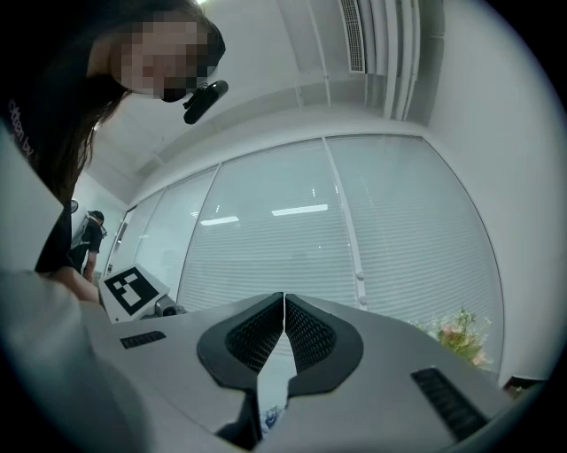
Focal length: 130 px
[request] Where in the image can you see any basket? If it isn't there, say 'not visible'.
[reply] not visible
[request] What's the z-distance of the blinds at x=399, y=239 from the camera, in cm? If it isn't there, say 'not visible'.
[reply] about 54.0 cm
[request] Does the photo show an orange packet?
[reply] no
